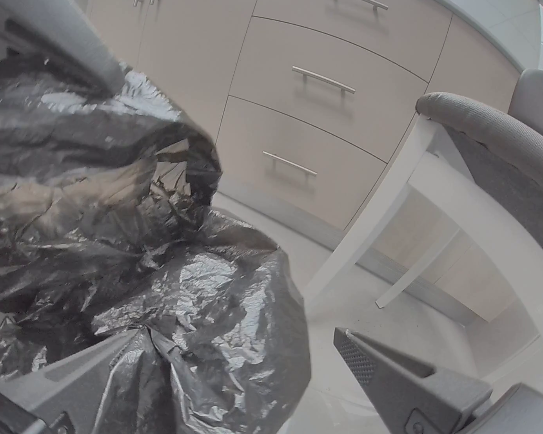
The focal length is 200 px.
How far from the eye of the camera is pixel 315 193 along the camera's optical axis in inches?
22.89

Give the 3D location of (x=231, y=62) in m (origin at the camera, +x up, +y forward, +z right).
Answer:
(0.415, 0.462, -0.089)

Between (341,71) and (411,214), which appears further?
(411,214)

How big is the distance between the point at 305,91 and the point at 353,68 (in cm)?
12.7

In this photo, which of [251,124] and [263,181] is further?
[263,181]

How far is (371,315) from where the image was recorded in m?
0.524

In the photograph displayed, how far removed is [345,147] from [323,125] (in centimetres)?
7.7

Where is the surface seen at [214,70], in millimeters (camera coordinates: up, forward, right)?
(411, 480, -141)

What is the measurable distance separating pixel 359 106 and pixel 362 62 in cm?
10.7

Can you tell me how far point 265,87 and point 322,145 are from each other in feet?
0.684

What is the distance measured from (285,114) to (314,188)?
213 mm

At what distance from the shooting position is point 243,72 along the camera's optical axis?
47.1 cm

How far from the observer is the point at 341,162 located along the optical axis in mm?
524

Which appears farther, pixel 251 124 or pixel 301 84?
pixel 251 124

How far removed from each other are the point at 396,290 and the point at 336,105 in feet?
1.709

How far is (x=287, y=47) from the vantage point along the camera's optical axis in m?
0.418

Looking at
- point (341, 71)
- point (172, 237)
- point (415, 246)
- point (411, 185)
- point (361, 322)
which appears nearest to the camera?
point (172, 237)

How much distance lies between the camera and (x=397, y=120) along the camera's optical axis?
1.432 feet

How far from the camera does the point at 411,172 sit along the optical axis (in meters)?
0.198

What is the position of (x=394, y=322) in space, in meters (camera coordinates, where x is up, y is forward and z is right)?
(-0.309, 0.535, 0.388)

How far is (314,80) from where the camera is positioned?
444 mm

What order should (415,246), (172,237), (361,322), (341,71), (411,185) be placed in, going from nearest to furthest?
(172,237) → (411,185) → (341,71) → (361,322) → (415,246)

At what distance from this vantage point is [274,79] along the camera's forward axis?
465 mm
